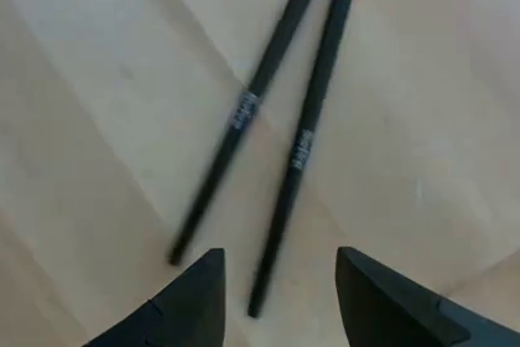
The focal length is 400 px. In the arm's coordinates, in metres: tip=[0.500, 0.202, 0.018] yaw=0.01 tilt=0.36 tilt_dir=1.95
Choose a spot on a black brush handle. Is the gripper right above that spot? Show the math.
Black brush handle: pixel (286, 201)
Spot straight below the gripper: (291, 258)
Offset right in the image ~ -0.001 m
Offset up in the image ~ 0.018 m
Image right, in the arm's axes = (cos(yaw), sin(yaw)) = (cos(0.01), sin(0.01)) = (1.000, 0.010)
Image up, in the arm's axes = (-sin(yaw), cos(yaw)) = (-0.010, 1.000)
Move = offset right * image right + offset up * image up = -0.001 * (1.000, 0.010) + 0.018 * (-0.010, 1.000) = (-0.001, 0.018) m
Goal = tip + move = (0.500, 0.202) + (-0.001, 0.018) = (0.499, 0.220) m
Distance to move = sqrt((-0.001)**2 + 0.018**2) = 0.018 m
Lined up (within 0.02 m)? 0.018 < 0.02, so yes
